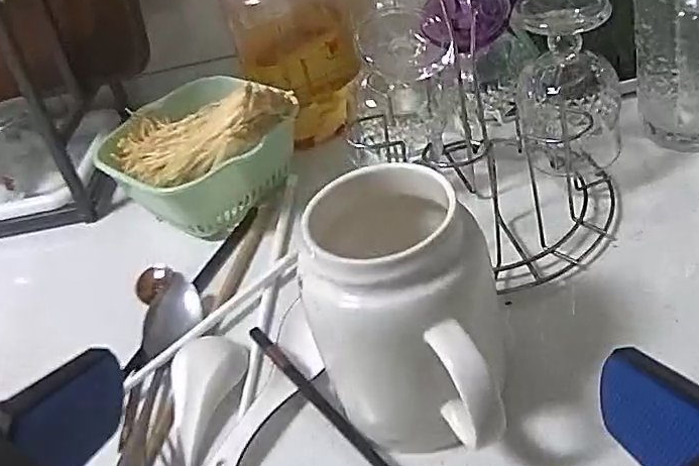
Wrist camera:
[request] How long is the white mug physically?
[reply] Probably 14.0 cm.
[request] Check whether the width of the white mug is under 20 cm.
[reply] yes
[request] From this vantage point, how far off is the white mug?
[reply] 29.5 cm from the camera.
